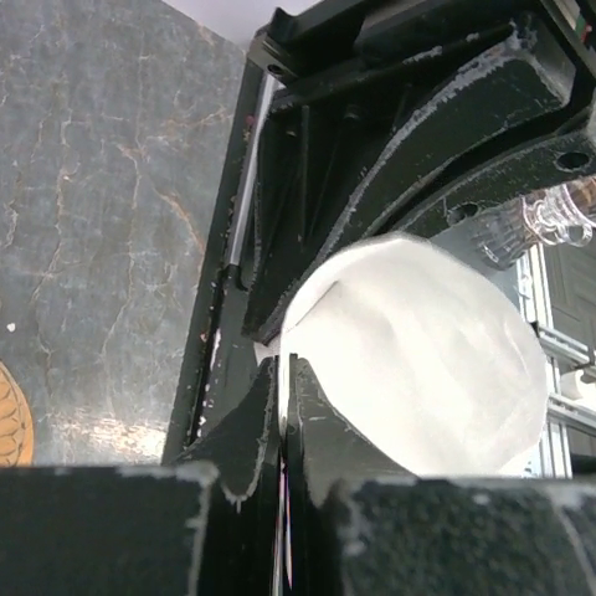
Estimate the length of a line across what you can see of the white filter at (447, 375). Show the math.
True size ≈ 7.5 cm
Edge pixels: (318, 269), (534, 446)
Size in pixels = sqrt((534 - 318)^2 + (446 - 269)^2) = 279 px
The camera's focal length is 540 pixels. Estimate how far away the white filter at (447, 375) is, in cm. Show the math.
Distance = focal length * true size / size in pixels = 540 * 7.5 / 279 = 14.5 cm
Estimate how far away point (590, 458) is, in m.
0.884
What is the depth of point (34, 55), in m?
0.542
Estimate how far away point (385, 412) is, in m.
0.152
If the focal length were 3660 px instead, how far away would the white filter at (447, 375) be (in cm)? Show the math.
Distance = focal length * true size / size in pixels = 3660 * 7.5 / 279 = 98.4 cm
